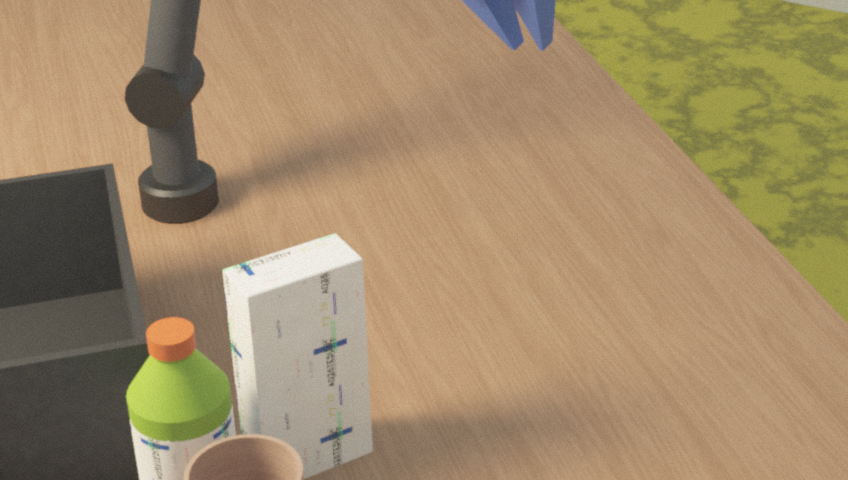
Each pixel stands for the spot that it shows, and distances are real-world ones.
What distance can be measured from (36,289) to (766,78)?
2.570 metres

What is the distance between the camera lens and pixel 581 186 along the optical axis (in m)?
1.382

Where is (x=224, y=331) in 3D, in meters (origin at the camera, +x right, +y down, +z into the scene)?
(-0.163, 0.075, 1.195)

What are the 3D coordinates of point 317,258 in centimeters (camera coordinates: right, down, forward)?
(-7.1, 1.2, 97.4)

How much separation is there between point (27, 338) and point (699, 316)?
549 mm

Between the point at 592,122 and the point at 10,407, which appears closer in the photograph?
the point at 10,407

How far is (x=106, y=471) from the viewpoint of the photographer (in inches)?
40.32

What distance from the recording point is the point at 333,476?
1041 mm

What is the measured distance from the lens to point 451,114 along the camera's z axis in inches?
59.62

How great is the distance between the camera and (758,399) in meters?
1.105

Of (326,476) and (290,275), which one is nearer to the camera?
(290,275)

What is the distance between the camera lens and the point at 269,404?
38.95 inches

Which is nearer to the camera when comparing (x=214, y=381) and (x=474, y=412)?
(x=214, y=381)

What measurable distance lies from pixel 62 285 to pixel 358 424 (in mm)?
332

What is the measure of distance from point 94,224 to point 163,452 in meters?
0.325

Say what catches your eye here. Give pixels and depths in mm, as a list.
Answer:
- bottle (176, 402): 925 mm

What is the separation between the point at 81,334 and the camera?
46.87 inches

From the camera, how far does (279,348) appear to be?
97.1 cm
